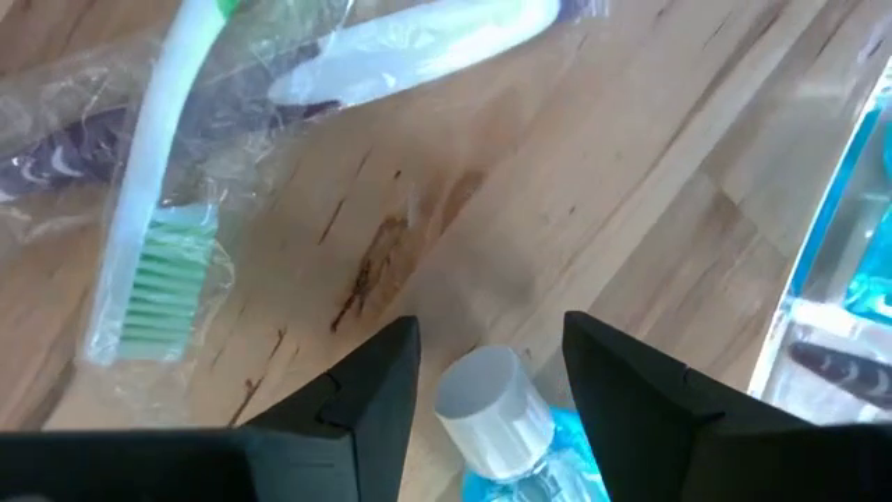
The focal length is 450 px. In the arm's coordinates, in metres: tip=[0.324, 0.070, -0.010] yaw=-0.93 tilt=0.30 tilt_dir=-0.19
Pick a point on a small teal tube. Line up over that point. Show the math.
Small teal tube: pixel (503, 417)
Where the gripper would land: (498, 326)
Gap right in the image: about -0.004 m
Gap up in the image: about -0.013 m
Image right, in the arm's axes = (cos(yaw), sin(yaw)) = (cos(-0.93), sin(-0.93)) = (0.598, -0.802)
Image up, in the arm's axes = (-sin(yaw), cos(yaw)) = (0.802, 0.598)
Move = gap right * image right + gap up * image up = -0.004 * (0.598, -0.802) + (-0.013) * (0.802, 0.598) = (-0.013, -0.005) m
Goal = tip + move = (0.324, 0.070) + (-0.013, -0.005) = (0.311, 0.065) m
Distance to move = sqrt((-0.013)^2 + (-0.005)^2) = 0.014 m
Lined up before moving (within 0.02 m)? 0.014 < 0.02, so yes
